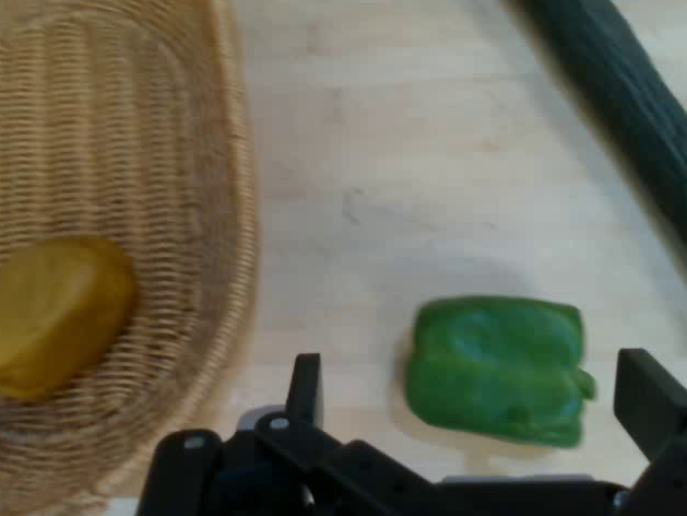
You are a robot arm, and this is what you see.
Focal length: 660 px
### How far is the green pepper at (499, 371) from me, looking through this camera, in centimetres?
~29.8 centimeters

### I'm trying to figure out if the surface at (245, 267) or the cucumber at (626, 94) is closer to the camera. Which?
The surface at (245, 267)

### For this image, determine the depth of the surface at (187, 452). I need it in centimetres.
~11.9 centimeters

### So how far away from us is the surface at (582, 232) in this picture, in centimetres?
~35.0 centimeters

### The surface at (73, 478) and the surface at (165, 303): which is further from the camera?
The surface at (165, 303)

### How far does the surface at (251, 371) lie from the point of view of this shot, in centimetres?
~34.8 centimeters

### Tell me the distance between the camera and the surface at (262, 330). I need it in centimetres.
~35.5 centimeters

